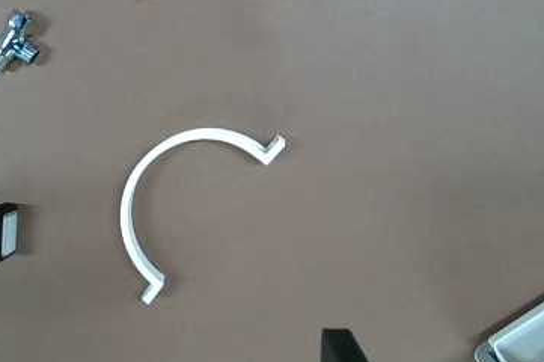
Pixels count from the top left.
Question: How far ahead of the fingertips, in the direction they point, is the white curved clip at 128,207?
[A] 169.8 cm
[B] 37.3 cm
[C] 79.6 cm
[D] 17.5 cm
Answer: [B] 37.3 cm

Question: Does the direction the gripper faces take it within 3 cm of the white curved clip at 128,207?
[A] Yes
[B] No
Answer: [B] No

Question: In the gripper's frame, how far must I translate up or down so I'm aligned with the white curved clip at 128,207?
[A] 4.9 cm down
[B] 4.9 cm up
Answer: [A] 4.9 cm down

